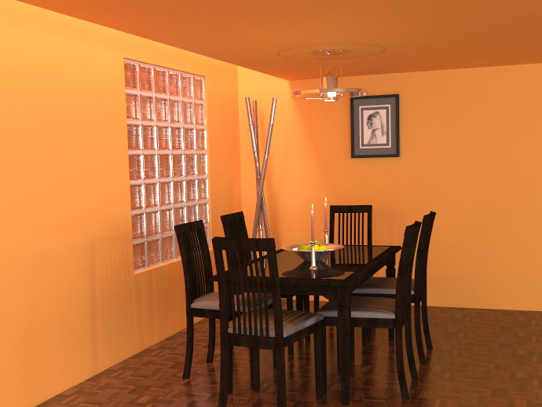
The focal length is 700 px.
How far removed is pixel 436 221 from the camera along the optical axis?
5087 millimetres

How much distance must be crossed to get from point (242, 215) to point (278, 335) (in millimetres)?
1534

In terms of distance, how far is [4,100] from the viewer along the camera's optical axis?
307 cm

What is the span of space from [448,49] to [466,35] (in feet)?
1.54

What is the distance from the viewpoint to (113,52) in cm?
388

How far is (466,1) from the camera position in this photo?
276 centimetres

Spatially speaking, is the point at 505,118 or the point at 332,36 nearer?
the point at 332,36

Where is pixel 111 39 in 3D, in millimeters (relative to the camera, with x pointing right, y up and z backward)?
(-876, 900, -3867)

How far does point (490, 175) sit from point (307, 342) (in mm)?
1833

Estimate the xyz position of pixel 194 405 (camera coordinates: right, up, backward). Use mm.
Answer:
(-353, -931, -3173)

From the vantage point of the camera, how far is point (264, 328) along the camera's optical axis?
2.93 m

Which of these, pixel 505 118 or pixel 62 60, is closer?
pixel 62 60

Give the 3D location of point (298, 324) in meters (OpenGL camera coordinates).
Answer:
(0.12, -0.52, -3.01)

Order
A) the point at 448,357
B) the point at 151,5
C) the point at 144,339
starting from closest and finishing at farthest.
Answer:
the point at 151,5 < the point at 448,357 < the point at 144,339

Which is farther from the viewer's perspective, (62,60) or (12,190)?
(62,60)

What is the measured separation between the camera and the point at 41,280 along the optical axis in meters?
3.28

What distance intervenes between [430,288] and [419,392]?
1943mm

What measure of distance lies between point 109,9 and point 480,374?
247cm

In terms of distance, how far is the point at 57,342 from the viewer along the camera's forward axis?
133 inches

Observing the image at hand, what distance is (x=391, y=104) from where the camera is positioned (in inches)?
202

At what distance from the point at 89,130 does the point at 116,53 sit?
0.53 meters

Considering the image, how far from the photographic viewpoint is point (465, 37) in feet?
11.9

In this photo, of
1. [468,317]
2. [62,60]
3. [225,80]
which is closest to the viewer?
[62,60]
